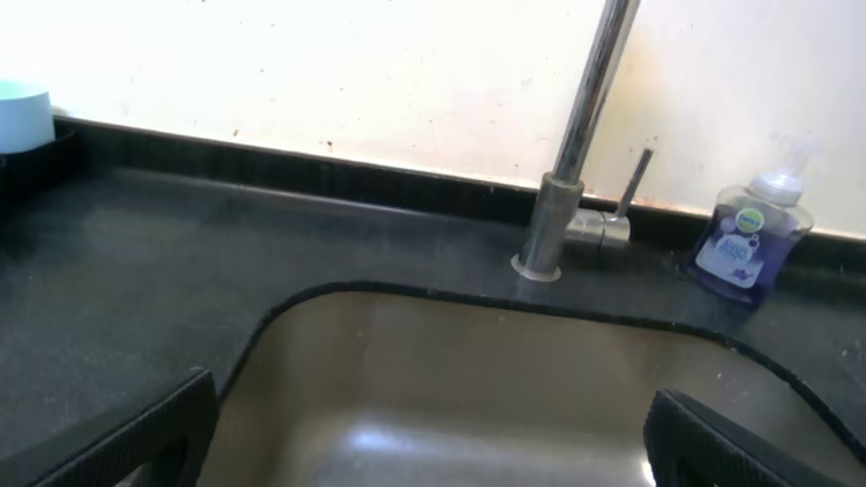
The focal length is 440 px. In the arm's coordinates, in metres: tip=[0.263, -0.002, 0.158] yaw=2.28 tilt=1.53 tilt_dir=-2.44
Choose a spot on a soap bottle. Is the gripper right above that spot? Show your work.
Soap bottle: at (748, 237)
Going straight down, the gripper lands: below the image
Error right in the image ~ 0.306 m
Error up in the image ~ 0.301 m
Image right, in the arm's axes = (cos(yaw), sin(yaw)) = (cos(2.28), sin(2.28)) = (-0.651, 0.759)
Image up, in the arm's axes = (-sin(yaw), cos(yaw)) = (-0.759, -0.651)
Move = error right * image right + error up * image up = 0.306 * (-0.651, 0.759) + 0.301 * (-0.759, -0.651) = (-0.428, 0.036) m
Target = tip + move = (0.263, -0.002) + (-0.428, 0.036) = (-0.165, 0.034) m
Distance to move = sqrt((-0.428)**2 + 0.036**2) = 0.430 m
Lined up (within 0.02 m)? 0.430 >= 0.02, so no
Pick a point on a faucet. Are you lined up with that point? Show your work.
Faucet: at (582, 135)
Going straight down, the gripper lands: below the image
Error right in the image ~ 0.120 m
Error up in the image ~ 0.291 m
Image right, in the arm's axes = (cos(yaw), sin(yaw)) = (cos(2.28), sin(2.28)) = (-0.651, 0.759)
Image up, in the arm's axes = (-sin(yaw), cos(yaw)) = (-0.759, -0.651)
Move = error right * image right + error up * image up = 0.120 * (-0.651, 0.759) + 0.291 * (-0.759, -0.651) = (-0.299, -0.098) m
Target = tip + move = (0.263, -0.002) + (-0.299, -0.098) = (-0.036, -0.100) m
Distance to move = sqrt((-0.299)**2 + (-0.098)**2) = 0.315 m
Lined up (within 0.02 m)? 0.315 >= 0.02, so no
